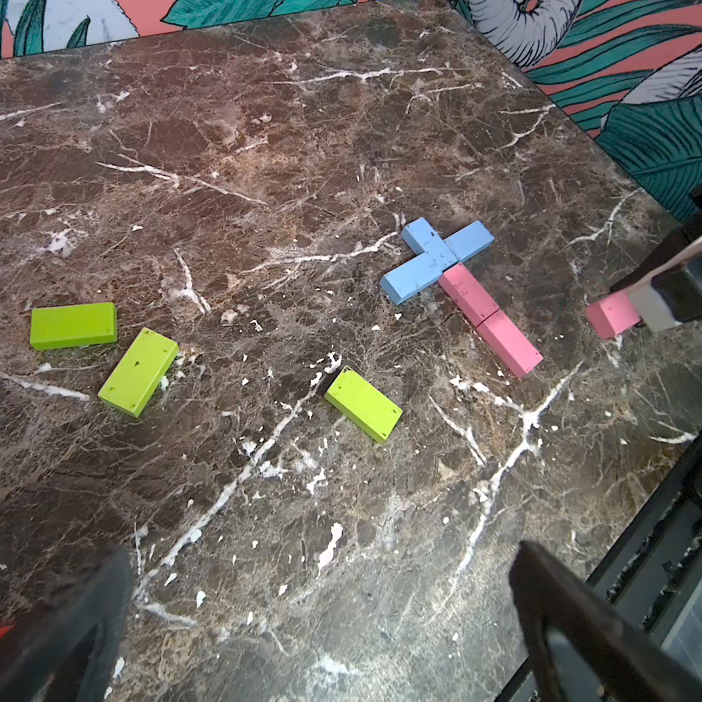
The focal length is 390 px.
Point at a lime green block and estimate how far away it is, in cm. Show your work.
Pixel: (128, 388)
Opposite edges: (120, 359), (158, 383)
Size in the image = sqrt((158 - 120)**2 + (383 - 359)**2) = 45 px
Real size ~ 3.4 cm
Distance = focal length * real size / size in the image = 390 * 3.4 / 45 = 29.5 cm
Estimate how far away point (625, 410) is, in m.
0.395
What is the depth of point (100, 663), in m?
0.083
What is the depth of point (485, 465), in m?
0.342
